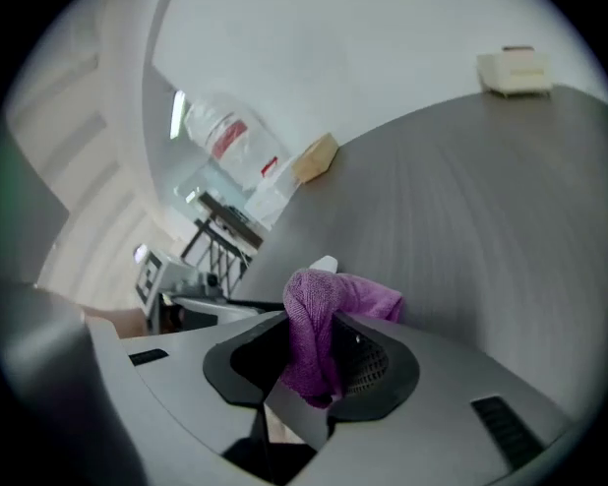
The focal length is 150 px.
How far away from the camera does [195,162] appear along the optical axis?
326.1cm

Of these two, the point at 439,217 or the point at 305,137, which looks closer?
the point at 439,217

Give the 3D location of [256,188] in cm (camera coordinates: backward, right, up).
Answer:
(-65.7, -22.6, 25.5)

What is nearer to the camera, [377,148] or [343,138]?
[377,148]

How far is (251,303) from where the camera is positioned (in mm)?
177

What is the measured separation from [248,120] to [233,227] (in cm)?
162.7

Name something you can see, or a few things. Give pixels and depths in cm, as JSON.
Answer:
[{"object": "cloth", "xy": [315, 323], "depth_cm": 9.6}]

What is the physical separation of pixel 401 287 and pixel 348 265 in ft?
0.234

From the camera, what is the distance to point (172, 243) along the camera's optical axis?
328.5 centimetres

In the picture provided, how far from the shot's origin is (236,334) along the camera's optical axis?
6.4cm

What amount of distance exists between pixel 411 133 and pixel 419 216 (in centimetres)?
29.7

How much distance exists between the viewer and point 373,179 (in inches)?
10.05

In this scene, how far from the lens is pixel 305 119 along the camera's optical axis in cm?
53.1

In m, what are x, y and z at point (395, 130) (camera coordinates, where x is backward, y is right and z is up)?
(-0.328, 0.270, 0.334)

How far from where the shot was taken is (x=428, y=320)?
87 millimetres

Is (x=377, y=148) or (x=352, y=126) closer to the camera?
(x=377, y=148)

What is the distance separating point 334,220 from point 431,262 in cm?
17.1

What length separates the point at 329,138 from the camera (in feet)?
1.713
